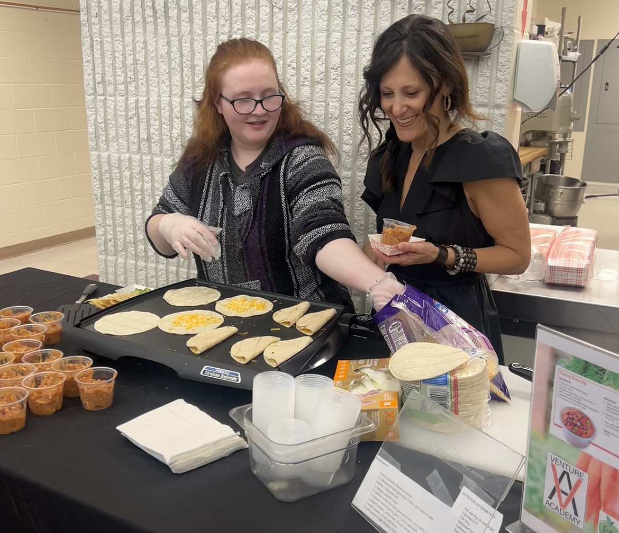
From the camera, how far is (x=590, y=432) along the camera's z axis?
774 mm

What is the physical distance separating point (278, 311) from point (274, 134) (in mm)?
706

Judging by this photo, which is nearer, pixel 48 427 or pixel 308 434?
pixel 308 434

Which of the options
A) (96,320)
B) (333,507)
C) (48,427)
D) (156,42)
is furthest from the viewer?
(156,42)

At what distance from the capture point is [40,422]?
1.26 metres

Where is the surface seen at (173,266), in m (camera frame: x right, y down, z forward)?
(-0.74, 0.00, 3.25)

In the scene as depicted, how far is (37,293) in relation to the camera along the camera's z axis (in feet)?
6.82

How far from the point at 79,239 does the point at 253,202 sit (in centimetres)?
483

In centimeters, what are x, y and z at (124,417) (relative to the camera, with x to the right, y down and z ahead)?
(-40, 32, 127)

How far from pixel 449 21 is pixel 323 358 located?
1.40m

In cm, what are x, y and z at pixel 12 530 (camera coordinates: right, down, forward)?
(-60, 53, 119)

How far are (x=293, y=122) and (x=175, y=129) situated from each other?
1.17 meters

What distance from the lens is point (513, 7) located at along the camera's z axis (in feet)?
6.88

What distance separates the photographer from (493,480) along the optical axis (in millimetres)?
861

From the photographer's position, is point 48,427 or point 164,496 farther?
point 48,427

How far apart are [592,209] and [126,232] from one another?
646 centimetres

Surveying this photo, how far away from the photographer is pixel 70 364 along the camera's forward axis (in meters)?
1.38

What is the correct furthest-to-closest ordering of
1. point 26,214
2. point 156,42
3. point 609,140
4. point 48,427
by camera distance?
point 609,140
point 26,214
point 156,42
point 48,427

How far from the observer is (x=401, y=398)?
1.17m

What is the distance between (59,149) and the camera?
5844 mm

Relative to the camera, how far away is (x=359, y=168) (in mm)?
2584

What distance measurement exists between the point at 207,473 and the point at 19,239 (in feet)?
17.1

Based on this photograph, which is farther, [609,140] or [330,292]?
[609,140]
